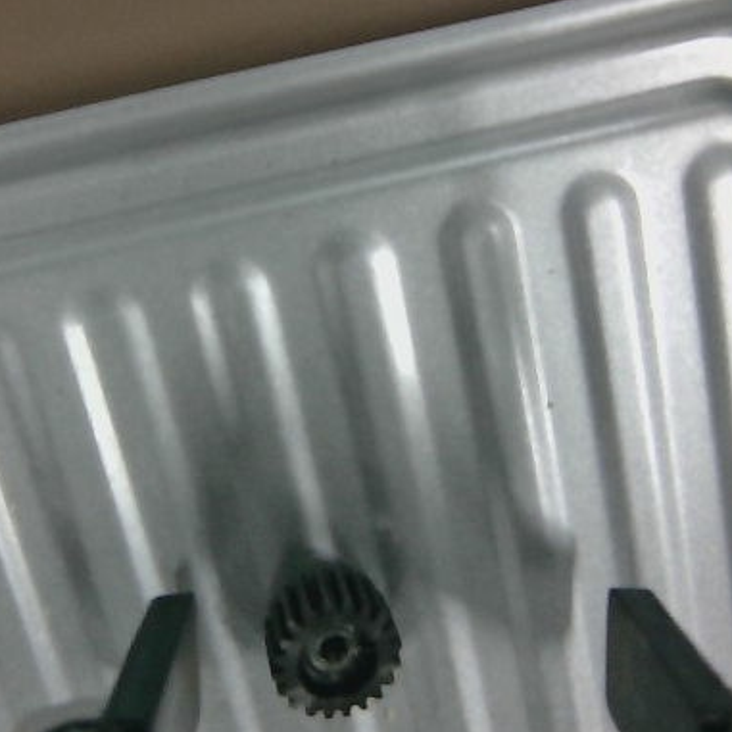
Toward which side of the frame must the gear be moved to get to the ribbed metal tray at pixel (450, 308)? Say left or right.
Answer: right
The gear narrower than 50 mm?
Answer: yes
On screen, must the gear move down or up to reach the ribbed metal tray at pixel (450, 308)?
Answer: up
